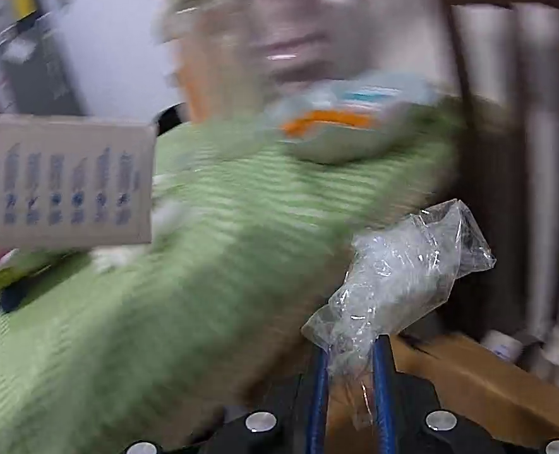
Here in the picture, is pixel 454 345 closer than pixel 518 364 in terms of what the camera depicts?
Yes

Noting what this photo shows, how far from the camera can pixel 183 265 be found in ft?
1.168

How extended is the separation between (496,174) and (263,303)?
317 mm

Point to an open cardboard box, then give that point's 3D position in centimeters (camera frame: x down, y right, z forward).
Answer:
[481,398], at (14.6, 16.6, 27.4)

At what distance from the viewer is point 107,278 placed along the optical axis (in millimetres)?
396

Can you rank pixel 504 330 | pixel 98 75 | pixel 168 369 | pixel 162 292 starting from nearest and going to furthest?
pixel 168 369, pixel 162 292, pixel 504 330, pixel 98 75

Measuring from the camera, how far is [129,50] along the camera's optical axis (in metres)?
1.462

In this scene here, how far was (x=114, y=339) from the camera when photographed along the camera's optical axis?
0.959ft

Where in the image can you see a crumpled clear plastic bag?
[405,272]

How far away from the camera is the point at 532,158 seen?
343 mm

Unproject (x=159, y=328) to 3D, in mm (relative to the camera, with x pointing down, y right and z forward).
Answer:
(77, -96, 287)

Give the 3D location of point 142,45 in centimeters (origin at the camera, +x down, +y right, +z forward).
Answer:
(-69.4, -55.5, 132.8)

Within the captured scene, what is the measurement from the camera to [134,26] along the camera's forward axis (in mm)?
1302

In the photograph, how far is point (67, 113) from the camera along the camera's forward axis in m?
2.815

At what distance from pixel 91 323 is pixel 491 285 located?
476mm

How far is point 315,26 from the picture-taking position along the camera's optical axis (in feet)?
1.674

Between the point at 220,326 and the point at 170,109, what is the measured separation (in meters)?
1.085

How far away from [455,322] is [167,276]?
51.5cm

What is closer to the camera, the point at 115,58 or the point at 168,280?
the point at 168,280
